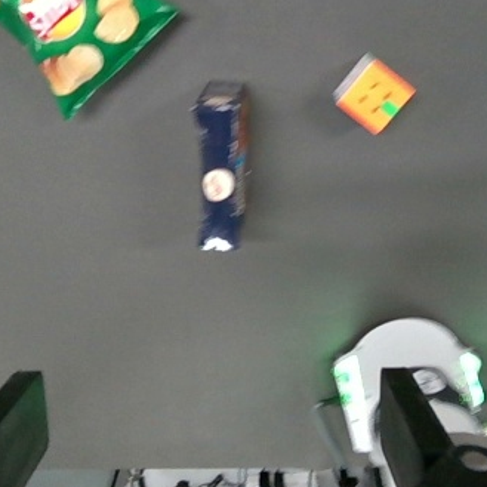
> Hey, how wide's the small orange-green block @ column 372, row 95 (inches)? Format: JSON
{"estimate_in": 2.5}
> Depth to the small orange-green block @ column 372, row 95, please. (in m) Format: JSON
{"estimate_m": 0.588}
